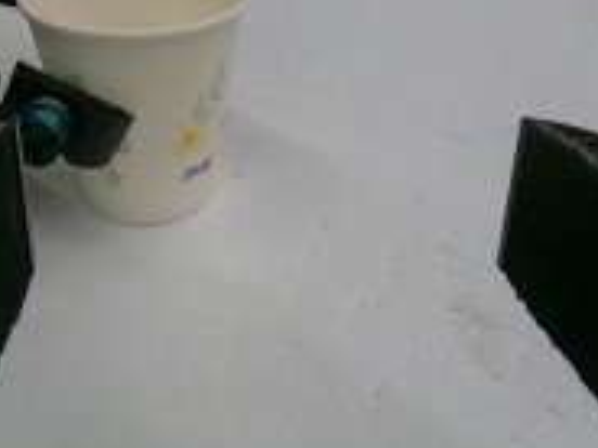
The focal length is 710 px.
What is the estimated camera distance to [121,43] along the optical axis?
7.92 inches

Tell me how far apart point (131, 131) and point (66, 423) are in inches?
3.65

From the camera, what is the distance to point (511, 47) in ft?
1.231

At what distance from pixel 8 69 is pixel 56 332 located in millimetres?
175

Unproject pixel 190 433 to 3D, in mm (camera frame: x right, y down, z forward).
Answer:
(-31, 58, 195)

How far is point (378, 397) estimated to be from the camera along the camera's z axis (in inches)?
8.26

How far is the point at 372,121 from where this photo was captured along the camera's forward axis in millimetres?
317

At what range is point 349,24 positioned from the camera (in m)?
0.386

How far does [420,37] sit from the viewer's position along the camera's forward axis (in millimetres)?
379

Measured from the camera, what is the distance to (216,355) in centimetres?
21.6

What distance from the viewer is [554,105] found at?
33.5cm

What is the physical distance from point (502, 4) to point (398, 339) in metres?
0.259

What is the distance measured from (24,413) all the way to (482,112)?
23.3 cm

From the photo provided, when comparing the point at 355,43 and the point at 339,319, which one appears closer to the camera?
the point at 339,319

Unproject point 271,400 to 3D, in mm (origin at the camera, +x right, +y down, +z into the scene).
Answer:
(-9, 51, 206)

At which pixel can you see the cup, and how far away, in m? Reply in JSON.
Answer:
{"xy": [151, 89], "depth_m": 0.214}

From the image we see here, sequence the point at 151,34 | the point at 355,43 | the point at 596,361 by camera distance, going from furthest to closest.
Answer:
1. the point at 355,43
2. the point at 151,34
3. the point at 596,361

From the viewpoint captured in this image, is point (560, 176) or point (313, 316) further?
point (313, 316)
